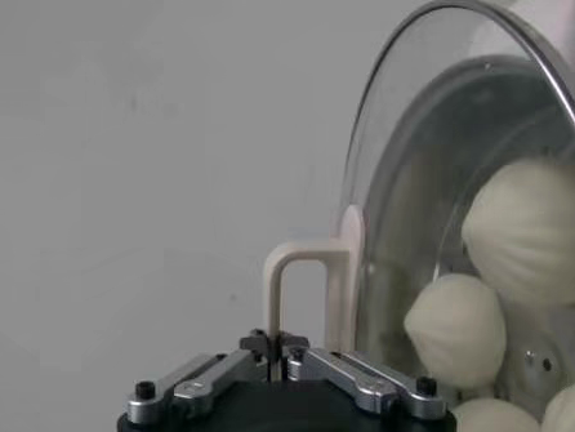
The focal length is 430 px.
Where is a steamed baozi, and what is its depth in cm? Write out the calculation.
Position in the image: (454, 321)
Edge pixels: (435, 281), (487, 384)
Size in pixels = √((487 - 435)² + (384 - 281)²) = 115 px
Real size ≈ 7.2 cm
Depth = focal length × real size / size in pixels = 430 × 7.2 / 115 = 26.9 cm
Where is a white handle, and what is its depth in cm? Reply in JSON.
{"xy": [337, 250], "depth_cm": 23.0}
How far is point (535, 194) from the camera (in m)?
0.202
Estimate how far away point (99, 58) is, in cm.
50.0
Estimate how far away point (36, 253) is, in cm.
53.4
